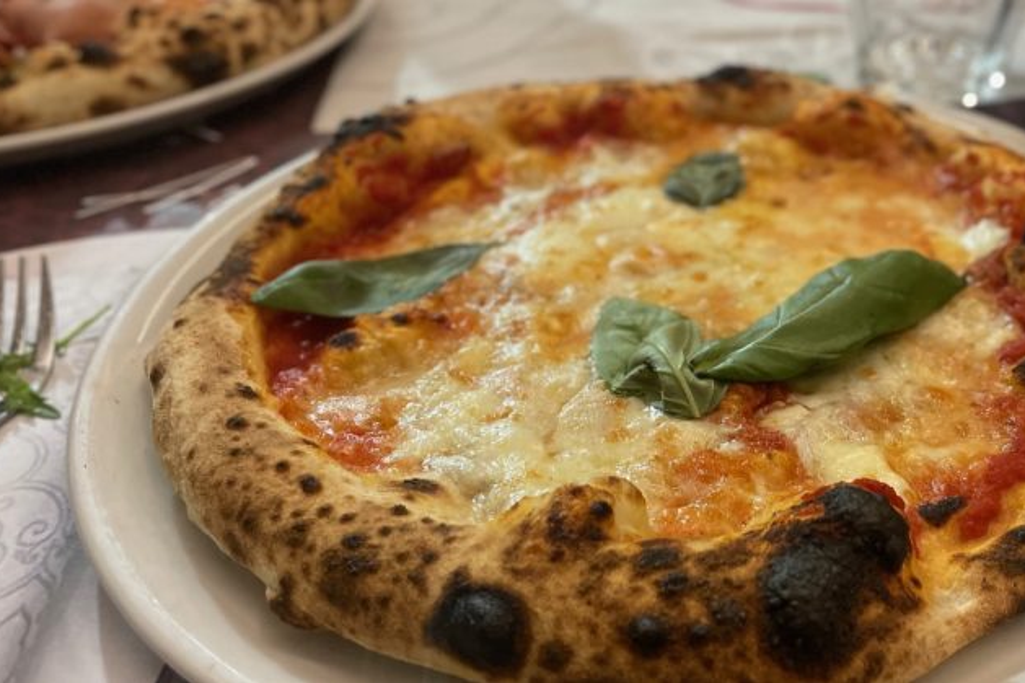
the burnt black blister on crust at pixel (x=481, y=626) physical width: 2 cm
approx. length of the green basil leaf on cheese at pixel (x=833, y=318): 8 cm
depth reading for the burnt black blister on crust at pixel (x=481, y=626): 34 cm
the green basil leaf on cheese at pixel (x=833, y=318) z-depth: 43 cm
